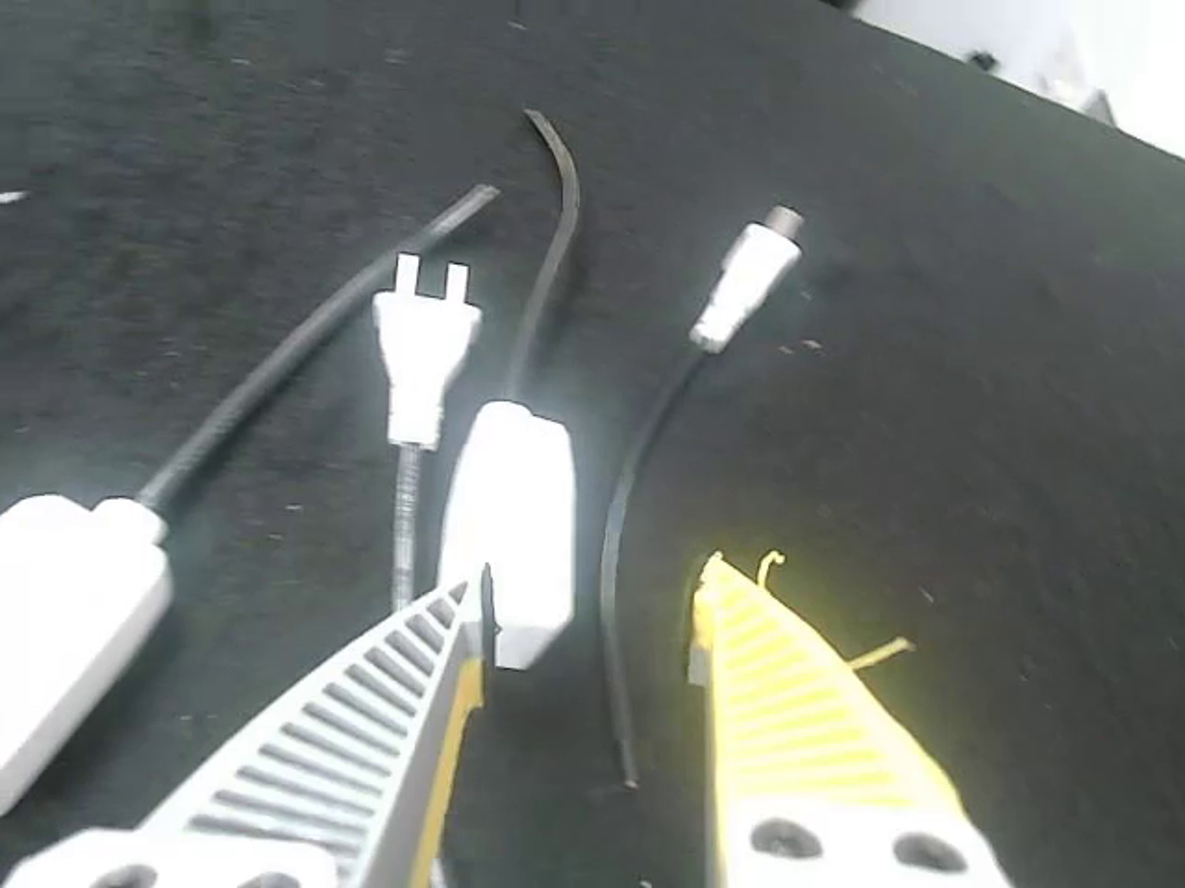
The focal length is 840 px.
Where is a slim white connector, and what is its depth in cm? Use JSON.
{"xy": [748, 282], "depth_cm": 25.8}
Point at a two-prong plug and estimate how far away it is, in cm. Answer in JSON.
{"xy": [424, 352], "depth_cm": 20.7}
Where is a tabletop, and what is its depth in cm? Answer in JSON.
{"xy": [223, 111], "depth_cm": 23.8}
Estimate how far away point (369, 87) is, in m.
0.260
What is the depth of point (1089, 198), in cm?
35.5
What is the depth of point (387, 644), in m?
0.106
